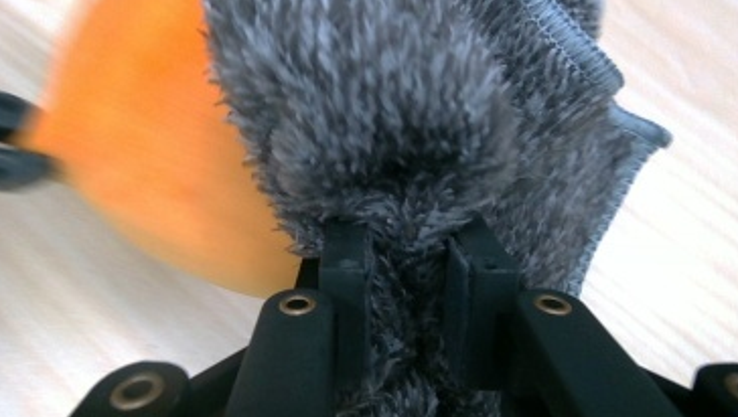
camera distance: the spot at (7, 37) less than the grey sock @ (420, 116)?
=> No
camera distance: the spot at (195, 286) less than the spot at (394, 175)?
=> No
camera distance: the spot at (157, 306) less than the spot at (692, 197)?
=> Yes
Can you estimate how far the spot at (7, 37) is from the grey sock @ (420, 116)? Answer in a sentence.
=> A string stretched from the grey sock @ (420, 116) to the spot at (7, 37) would measure 227 millimeters.
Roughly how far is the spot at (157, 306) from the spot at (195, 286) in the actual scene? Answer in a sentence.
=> The estimated distance from the spot at (195, 286) to the spot at (157, 306) is 17 millimeters.
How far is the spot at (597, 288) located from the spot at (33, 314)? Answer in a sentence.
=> The real-world distance between the spot at (597, 288) and the spot at (33, 314) is approximately 232 millimeters.
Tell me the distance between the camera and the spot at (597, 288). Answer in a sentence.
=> The spot at (597, 288) lies at roughly 191 millimeters from the camera.
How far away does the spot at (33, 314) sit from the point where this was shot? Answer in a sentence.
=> From the lens, the spot at (33, 314) is about 171 millimeters away.
